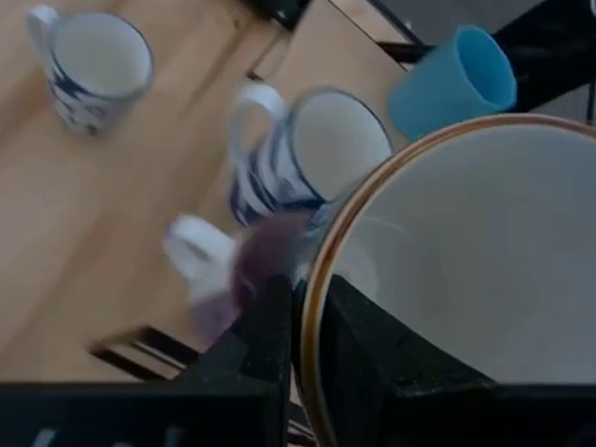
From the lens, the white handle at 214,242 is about 245 mm away.
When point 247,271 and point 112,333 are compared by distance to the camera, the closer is point 247,271.
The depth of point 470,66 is 453 mm.
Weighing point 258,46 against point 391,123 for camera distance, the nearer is point 391,123.
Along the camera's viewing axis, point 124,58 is 379 mm out.
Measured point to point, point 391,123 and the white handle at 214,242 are 316 mm apart.
